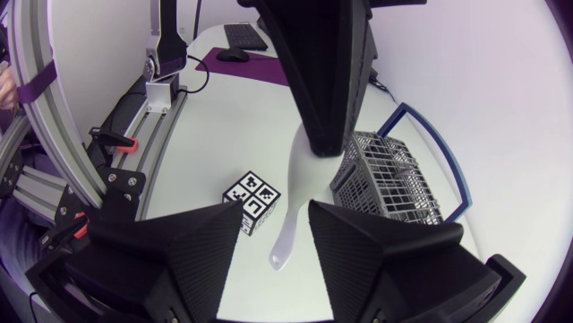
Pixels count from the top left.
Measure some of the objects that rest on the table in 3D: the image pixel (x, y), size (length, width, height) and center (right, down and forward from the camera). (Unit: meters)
black and white cube: [259, 198], [0.065, 0.061, 0.060], [-0.054, 0.070, 0.298] m

